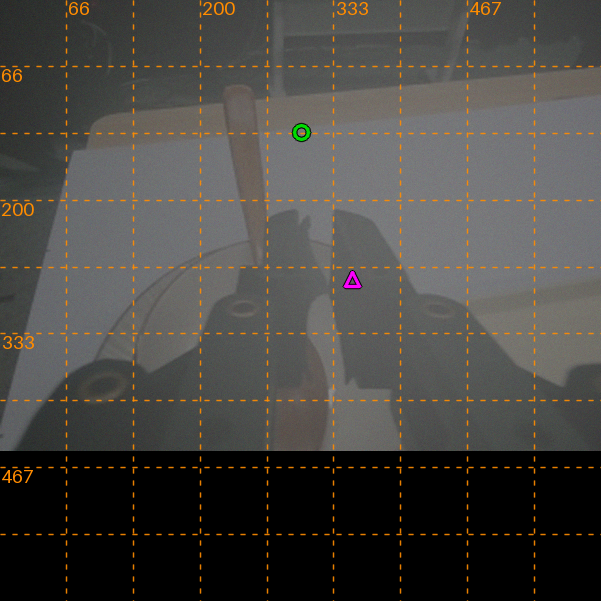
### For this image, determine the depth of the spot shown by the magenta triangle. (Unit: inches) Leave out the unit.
3.4

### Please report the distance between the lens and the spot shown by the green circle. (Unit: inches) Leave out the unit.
15.5

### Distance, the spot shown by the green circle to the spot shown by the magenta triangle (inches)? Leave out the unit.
12.7

